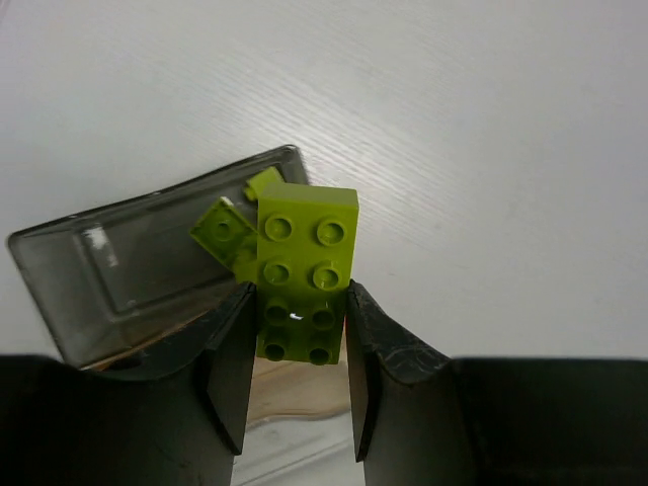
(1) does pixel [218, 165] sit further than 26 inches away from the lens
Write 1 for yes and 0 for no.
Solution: 0
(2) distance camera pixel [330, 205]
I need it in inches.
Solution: Approximately 4.8 inches.
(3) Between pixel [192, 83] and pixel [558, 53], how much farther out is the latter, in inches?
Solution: Approximately 1.7 inches.
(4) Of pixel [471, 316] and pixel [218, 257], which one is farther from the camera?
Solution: Pixel [471, 316].
